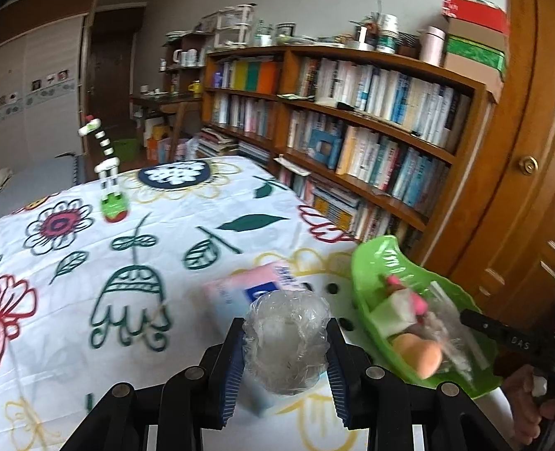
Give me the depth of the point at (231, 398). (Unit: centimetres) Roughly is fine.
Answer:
7
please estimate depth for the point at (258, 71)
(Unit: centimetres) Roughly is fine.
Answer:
126
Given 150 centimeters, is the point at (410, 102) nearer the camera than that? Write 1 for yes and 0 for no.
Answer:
1
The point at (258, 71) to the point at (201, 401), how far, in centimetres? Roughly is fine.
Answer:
153
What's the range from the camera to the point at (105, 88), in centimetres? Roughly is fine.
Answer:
350
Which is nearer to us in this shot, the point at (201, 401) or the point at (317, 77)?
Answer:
point at (201, 401)
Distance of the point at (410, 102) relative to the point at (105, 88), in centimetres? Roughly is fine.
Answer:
513
